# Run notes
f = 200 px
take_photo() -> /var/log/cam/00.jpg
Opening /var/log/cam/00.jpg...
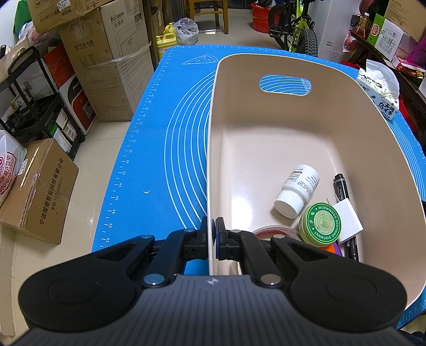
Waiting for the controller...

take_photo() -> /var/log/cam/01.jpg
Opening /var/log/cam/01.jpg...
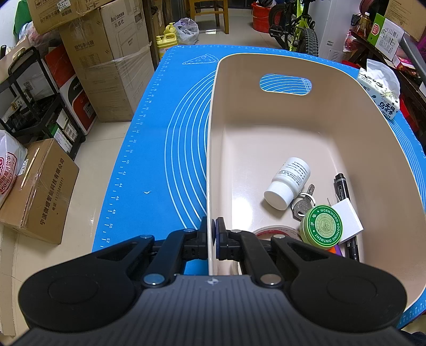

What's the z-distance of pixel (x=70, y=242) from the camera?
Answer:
Estimated at 24.9 inches.
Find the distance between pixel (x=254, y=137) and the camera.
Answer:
11.6 inches, roughly.
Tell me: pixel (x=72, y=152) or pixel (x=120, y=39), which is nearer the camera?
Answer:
Pixel (x=120, y=39), I think.
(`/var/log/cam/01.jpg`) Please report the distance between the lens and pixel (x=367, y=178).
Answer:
8.0 inches from the camera.
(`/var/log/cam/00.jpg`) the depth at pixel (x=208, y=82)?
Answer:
14.9 inches.
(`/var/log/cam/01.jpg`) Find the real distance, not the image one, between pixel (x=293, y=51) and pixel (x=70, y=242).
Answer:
About 49.7 inches apart.
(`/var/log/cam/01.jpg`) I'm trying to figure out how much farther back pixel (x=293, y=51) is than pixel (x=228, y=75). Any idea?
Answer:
Pixel (x=293, y=51) is farther by 19.0 inches.
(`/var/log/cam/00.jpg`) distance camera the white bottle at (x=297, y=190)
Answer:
The white bottle at (x=297, y=190) sits about 8.3 inches away.
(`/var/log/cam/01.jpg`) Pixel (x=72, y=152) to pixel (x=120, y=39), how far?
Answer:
It comes to 23.6 inches.
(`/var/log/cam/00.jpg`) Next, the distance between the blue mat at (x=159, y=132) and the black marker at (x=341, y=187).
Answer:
Somewhere around 11.4 inches.
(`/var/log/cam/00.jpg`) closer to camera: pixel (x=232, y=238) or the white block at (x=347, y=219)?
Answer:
The nearer one is pixel (x=232, y=238).
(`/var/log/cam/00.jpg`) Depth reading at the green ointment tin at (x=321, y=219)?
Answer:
Estimated at 7.3 inches.
